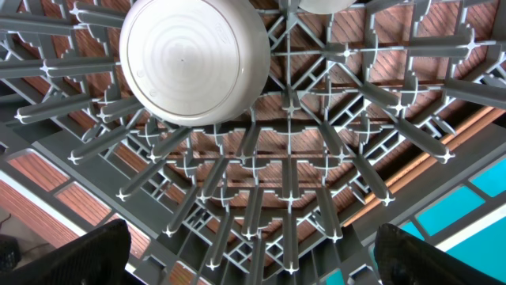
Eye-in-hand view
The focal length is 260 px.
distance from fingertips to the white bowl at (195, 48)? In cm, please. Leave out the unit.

13.1

